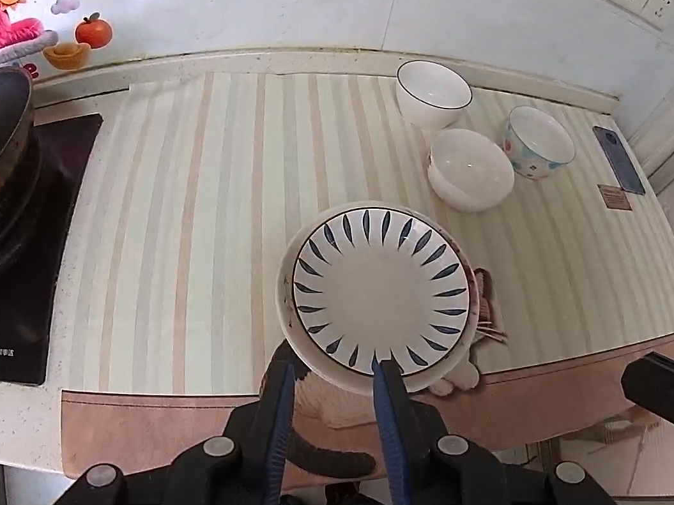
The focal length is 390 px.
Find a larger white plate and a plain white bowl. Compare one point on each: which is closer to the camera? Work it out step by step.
Larger white plate: pixel (386, 259), depth ≈ 40.0 cm
Plain white bowl: pixel (432, 92), depth ≈ 54.5 cm
Compare the depths: 40.0 < 54.5
Closer to the camera: larger white plate
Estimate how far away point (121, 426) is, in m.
0.313
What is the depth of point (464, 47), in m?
0.519
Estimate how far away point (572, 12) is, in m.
0.429
